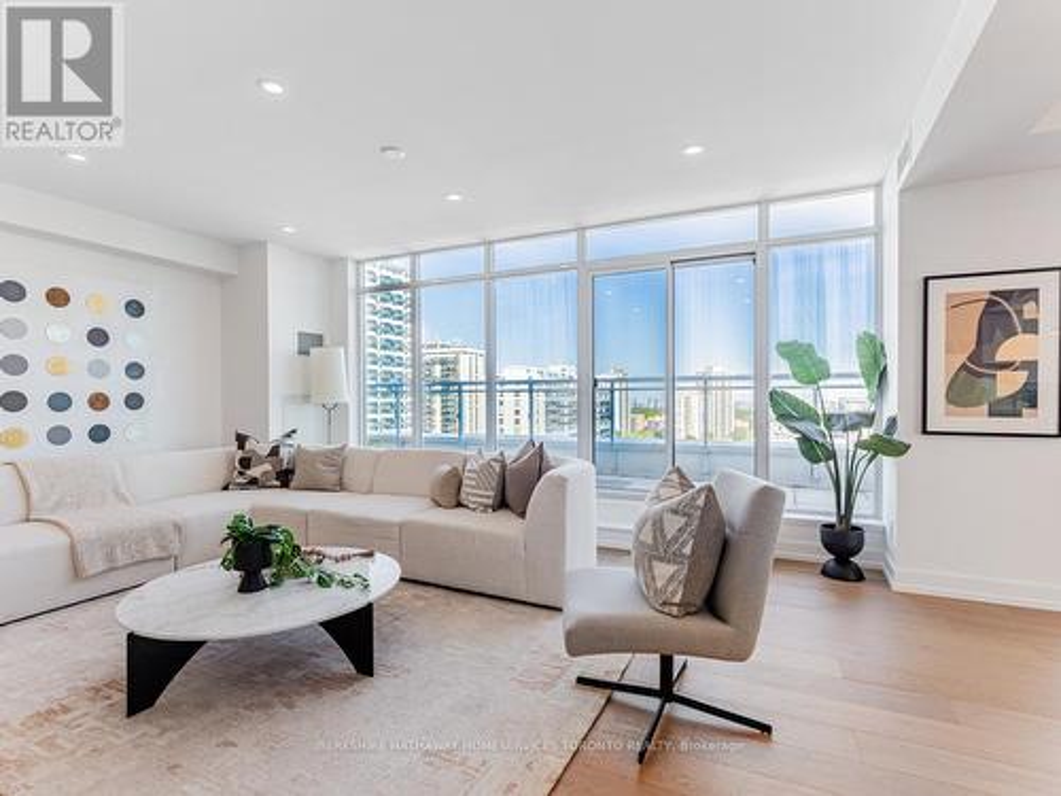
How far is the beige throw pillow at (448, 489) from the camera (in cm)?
374.0
